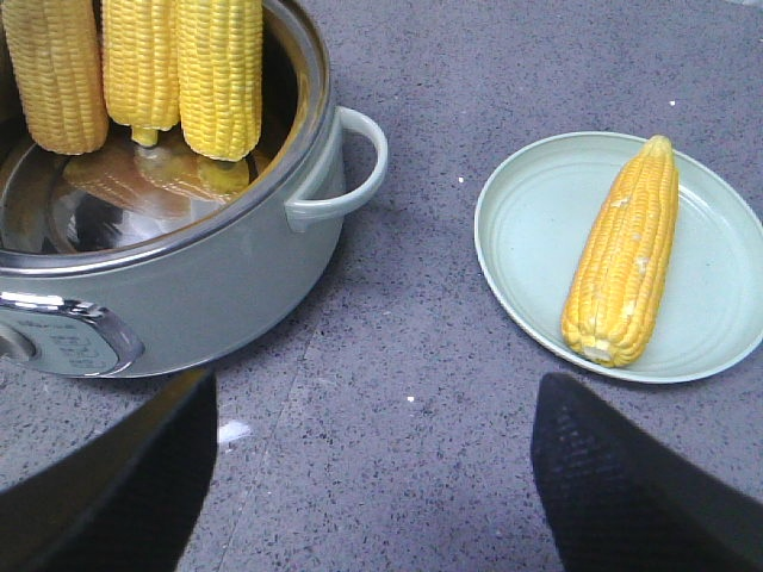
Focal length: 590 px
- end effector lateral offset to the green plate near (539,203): right by 12 cm
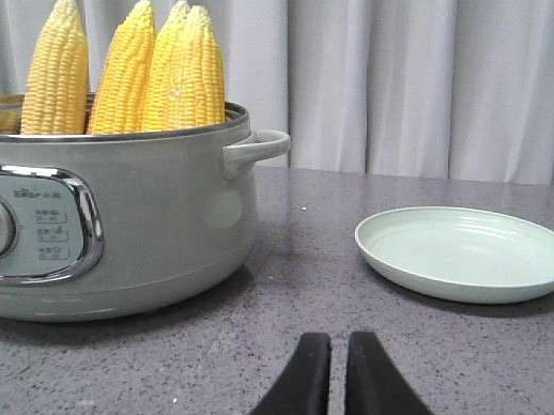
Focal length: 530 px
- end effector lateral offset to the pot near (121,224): left by 13 cm
